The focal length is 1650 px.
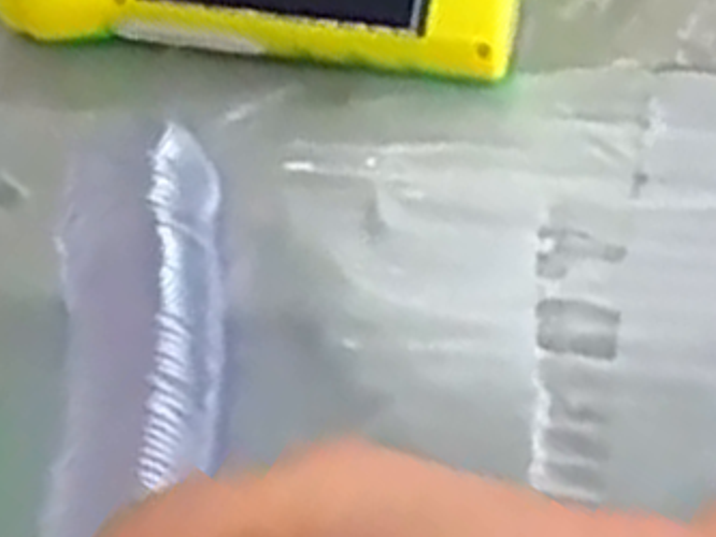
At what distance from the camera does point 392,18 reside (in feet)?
1.628

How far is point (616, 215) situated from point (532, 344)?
0.049 m

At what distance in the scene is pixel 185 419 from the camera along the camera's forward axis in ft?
1.463

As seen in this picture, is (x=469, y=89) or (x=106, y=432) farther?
(x=469, y=89)

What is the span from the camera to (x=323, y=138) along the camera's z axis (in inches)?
19.84

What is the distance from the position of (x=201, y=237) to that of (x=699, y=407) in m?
0.145

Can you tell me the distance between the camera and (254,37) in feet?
1.643

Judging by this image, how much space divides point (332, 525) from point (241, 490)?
21mm

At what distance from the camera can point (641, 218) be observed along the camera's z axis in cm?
48.1

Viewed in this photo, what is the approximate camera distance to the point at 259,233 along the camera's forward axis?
490 mm

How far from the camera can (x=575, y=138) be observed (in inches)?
19.49

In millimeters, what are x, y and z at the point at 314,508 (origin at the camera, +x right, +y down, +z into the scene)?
(-8, 48, 335)

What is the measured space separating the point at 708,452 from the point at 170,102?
0.640ft

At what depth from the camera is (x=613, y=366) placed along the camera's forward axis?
1.504ft

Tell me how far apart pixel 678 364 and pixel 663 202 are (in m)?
0.053

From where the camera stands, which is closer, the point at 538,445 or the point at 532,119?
the point at 538,445

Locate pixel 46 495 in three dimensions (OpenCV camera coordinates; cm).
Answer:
(-8.3, 6.0, 45.1)

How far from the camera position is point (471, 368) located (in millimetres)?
464

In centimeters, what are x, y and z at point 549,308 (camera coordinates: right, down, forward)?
(5.4, 1.1, 46.9)

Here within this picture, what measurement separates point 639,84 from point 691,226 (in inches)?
1.98
